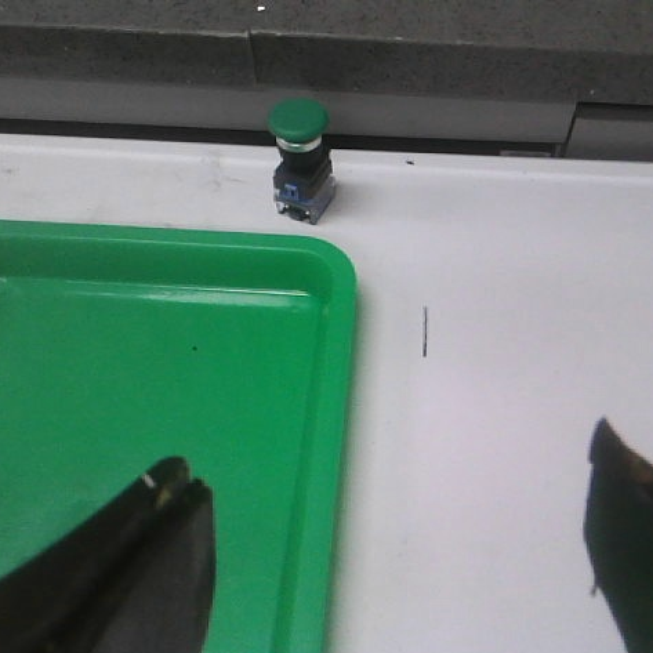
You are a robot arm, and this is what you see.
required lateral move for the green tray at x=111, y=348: left
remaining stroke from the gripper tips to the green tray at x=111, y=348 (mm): 268
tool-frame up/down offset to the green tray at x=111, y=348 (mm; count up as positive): -87
